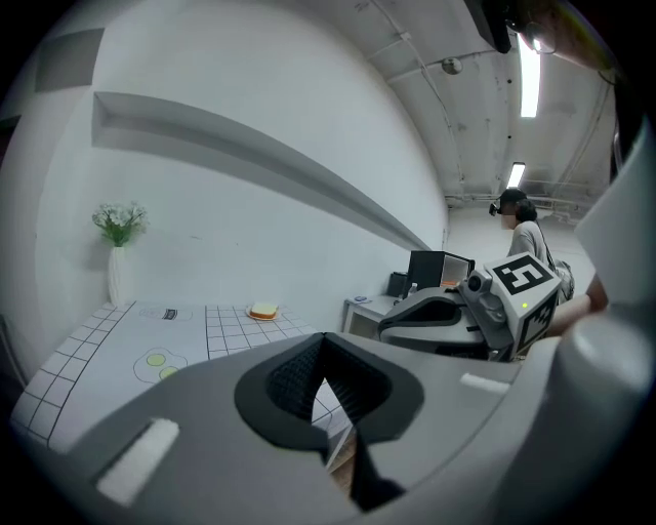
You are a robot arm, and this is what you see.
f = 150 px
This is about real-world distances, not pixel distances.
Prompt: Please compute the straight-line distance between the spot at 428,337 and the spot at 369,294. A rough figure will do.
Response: Close to 128 cm.

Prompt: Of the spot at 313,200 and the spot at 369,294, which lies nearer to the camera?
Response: The spot at 313,200 is the nearer one.

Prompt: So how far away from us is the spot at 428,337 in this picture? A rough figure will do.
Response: Somewhere near 12 cm.

